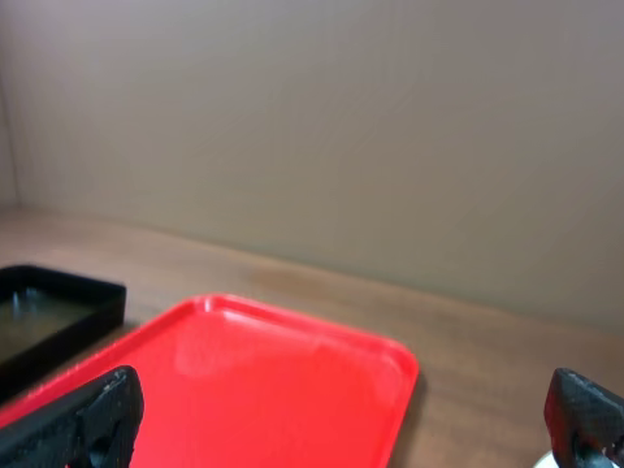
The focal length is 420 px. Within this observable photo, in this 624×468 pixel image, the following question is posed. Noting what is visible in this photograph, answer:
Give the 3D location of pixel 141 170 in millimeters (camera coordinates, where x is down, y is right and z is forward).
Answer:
(-120, -323, 829)

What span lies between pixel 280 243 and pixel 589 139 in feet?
1.613

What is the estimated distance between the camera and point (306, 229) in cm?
71.6

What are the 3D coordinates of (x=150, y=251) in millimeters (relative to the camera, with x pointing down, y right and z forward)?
(30, -278, 754)

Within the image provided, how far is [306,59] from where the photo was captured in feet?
2.081

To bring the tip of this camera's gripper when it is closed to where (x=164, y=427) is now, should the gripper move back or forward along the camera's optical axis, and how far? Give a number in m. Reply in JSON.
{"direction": "forward", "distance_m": 0.273}

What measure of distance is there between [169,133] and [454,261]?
541mm

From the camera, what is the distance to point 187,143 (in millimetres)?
766

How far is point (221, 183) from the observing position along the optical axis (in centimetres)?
76.0

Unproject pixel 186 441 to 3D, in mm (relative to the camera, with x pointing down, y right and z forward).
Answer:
(170, -102, 353)

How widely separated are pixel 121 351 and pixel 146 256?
296 mm

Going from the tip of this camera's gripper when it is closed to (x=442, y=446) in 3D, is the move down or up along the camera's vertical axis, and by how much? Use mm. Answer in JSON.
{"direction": "down", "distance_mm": 149}

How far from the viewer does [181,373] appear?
434mm

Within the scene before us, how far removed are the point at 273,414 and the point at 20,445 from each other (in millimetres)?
348

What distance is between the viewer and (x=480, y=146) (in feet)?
1.855

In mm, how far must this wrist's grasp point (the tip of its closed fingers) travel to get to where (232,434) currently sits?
308

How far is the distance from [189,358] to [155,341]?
5.4cm

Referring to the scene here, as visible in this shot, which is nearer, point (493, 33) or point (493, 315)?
point (493, 33)

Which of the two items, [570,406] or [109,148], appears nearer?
[570,406]

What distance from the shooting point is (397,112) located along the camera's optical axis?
0.601 m

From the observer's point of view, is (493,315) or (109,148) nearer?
(493,315)

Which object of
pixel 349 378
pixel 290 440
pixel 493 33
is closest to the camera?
pixel 290 440

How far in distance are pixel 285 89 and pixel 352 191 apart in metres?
0.192

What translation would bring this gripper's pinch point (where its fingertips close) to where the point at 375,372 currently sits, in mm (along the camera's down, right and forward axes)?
(114, 61, 355)

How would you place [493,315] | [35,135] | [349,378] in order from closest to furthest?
[349,378] < [493,315] < [35,135]

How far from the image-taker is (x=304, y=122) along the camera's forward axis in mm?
664

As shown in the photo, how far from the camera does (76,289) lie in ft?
1.801
